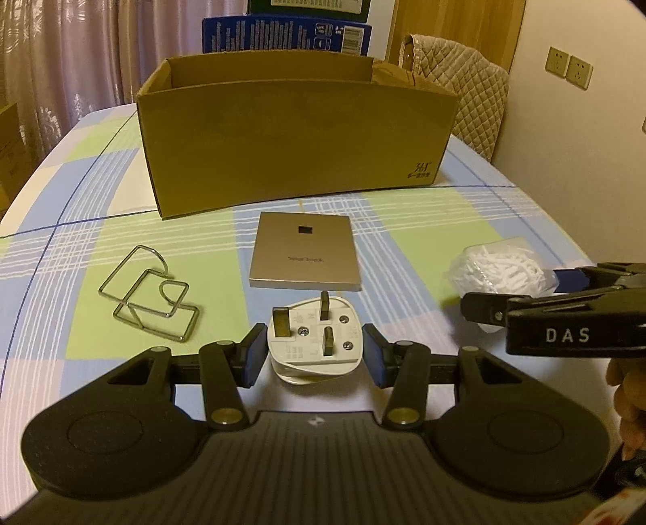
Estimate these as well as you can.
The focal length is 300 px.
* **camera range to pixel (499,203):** 0.372 meters
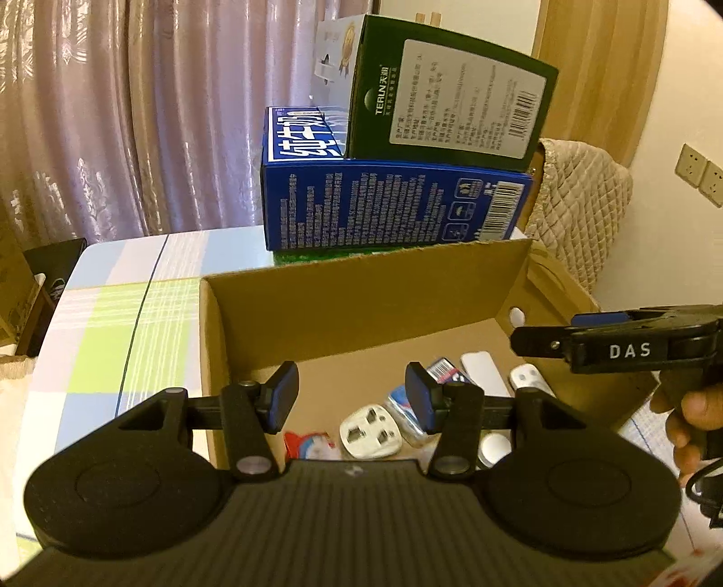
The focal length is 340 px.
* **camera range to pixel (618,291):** 0.773 meters
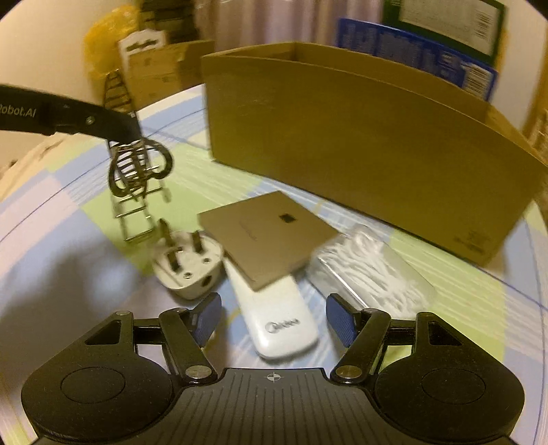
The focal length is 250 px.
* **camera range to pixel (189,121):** 0.374 meters
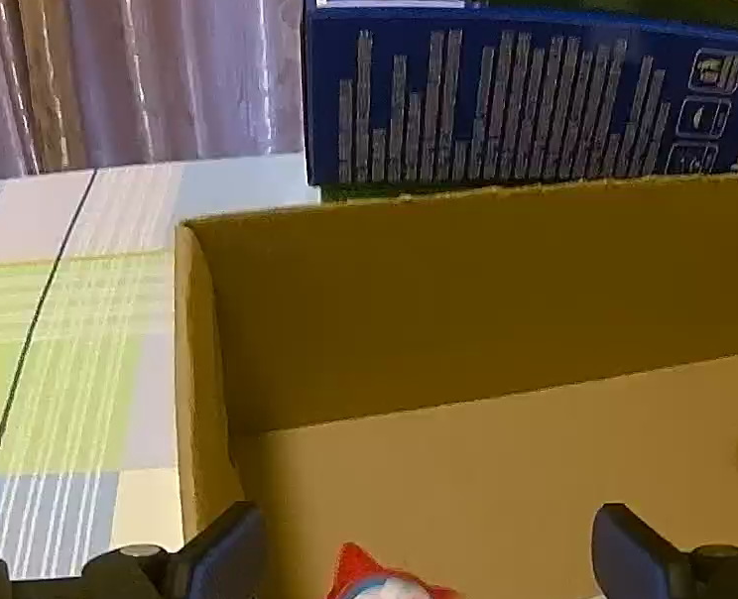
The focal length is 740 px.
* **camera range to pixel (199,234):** 0.275 meters
